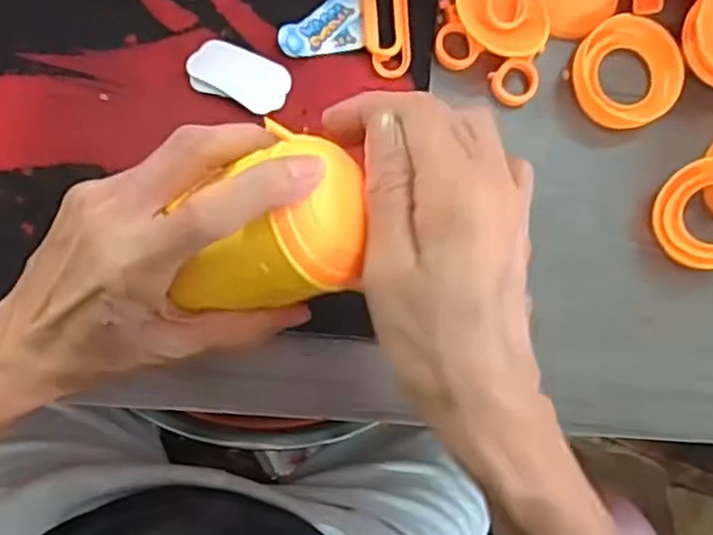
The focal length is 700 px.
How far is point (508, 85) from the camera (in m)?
0.39
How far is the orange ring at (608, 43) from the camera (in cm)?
38.6
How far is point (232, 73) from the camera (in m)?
0.37
